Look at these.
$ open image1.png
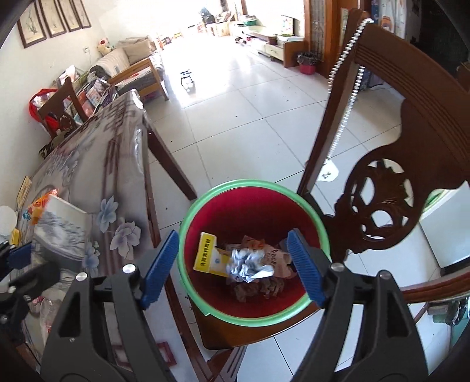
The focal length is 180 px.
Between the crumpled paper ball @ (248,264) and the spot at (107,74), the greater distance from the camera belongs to the spot at (107,74).
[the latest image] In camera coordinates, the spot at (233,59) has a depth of 8 ft.
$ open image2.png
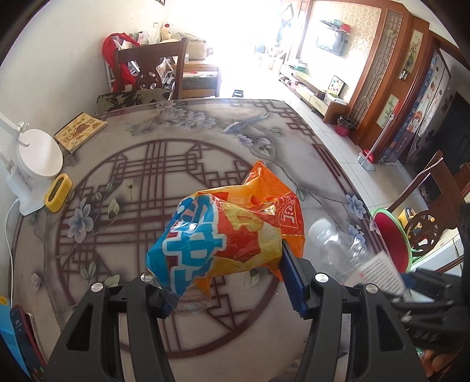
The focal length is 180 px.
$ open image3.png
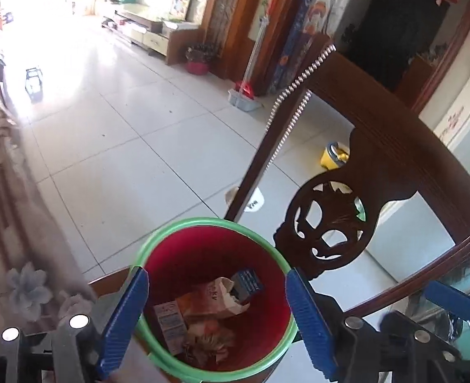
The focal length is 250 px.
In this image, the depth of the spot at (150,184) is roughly 4 ft.
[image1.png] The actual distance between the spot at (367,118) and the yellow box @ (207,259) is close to 6 ft.
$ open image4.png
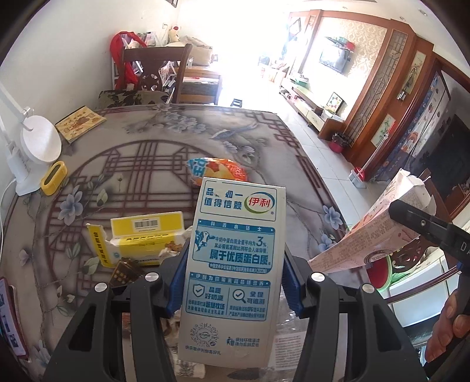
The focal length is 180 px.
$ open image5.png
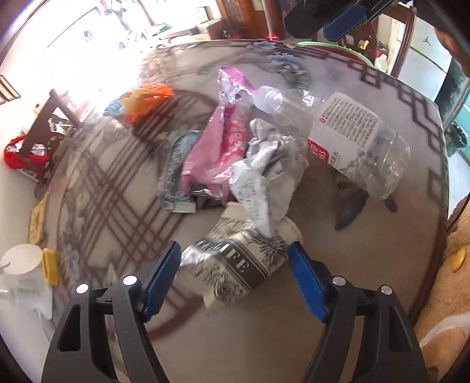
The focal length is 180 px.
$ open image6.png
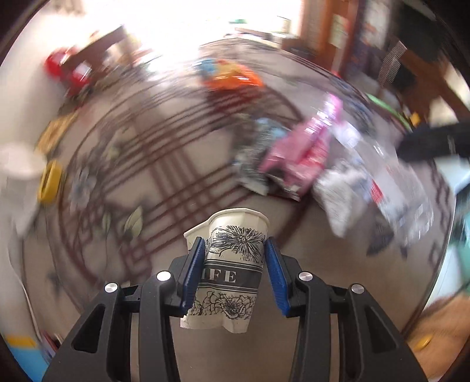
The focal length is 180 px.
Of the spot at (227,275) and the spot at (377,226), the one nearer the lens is the spot at (227,275).
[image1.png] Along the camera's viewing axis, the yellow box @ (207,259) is 1 ft out.
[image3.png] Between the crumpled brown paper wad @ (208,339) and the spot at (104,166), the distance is 4 ft.
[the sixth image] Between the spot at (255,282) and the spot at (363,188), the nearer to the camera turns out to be the spot at (255,282).
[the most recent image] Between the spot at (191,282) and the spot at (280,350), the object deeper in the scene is the spot at (280,350).
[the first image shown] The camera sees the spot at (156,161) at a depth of 4 ft.
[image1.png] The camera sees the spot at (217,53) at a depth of 8 ft.
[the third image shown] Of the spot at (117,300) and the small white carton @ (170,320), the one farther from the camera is the small white carton @ (170,320).
